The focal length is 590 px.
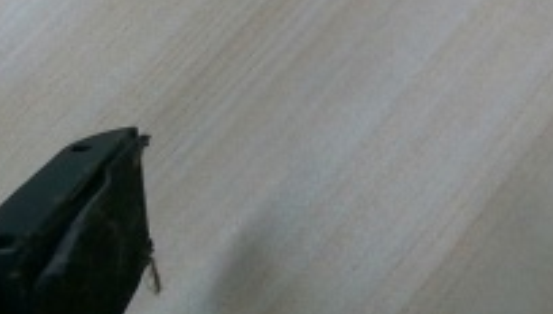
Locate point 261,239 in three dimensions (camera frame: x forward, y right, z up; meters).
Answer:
(0.129, -0.003, -0.018)

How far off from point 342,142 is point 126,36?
0.066 m

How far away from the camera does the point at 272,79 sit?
14.1 cm

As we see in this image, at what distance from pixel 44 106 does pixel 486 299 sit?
11.6cm

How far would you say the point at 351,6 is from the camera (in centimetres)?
14.2

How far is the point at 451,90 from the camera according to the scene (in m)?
0.128

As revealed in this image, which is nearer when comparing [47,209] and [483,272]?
[47,209]

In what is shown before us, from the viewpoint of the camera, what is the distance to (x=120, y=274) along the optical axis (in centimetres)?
9.2

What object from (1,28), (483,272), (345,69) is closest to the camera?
(483,272)

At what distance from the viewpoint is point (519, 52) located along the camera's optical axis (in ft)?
0.417

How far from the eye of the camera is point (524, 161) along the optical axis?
120mm

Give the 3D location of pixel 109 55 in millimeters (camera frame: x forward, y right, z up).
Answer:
(156, -43, 27)

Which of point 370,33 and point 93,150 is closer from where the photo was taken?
point 93,150

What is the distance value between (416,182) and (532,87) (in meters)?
0.033

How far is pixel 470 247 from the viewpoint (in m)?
0.117

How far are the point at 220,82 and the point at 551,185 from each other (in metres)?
0.079

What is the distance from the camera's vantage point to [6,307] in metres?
0.068

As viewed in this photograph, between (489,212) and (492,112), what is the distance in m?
0.022

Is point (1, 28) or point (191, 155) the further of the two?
point (1, 28)

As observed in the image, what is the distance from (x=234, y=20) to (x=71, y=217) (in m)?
0.083

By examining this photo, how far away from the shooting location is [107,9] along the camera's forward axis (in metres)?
0.161

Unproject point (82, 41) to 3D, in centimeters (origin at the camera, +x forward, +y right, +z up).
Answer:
(16.0, -5.1, 3.1)

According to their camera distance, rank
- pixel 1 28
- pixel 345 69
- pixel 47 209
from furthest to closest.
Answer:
pixel 1 28, pixel 345 69, pixel 47 209
